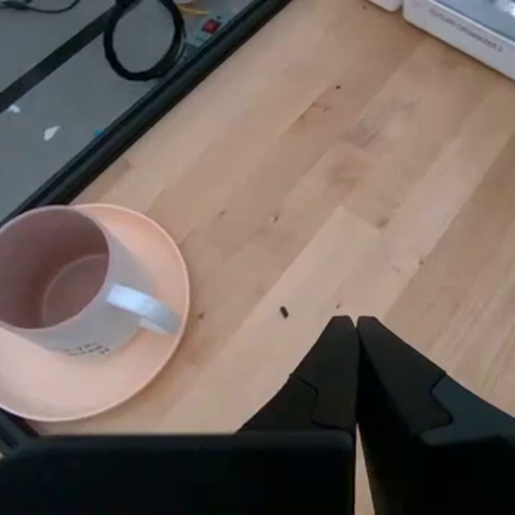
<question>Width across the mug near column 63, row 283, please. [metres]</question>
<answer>0.09 m.</answer>
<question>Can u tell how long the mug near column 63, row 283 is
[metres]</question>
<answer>0.12 m.</answer>
